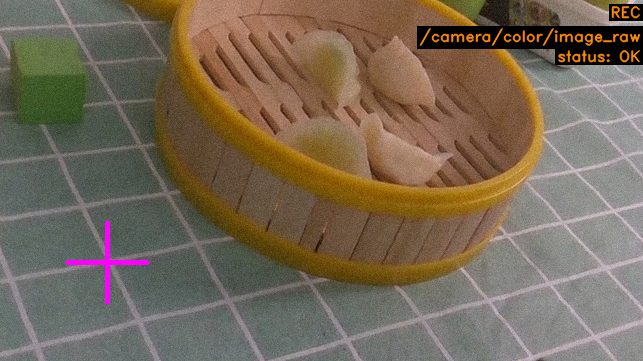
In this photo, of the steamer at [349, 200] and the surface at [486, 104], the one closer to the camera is the steamer at [349, 200].
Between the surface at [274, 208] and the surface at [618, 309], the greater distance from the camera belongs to the surface at [618, 309].
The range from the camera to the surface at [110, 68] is 55.0 centimeters.
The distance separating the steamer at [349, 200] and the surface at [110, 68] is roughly 21.2 centimeters.
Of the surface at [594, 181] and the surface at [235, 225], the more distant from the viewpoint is the surface at [594, 181].
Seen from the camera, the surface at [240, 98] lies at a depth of 51.0 centimeters.
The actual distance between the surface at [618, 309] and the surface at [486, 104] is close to 15.1 centimeters.
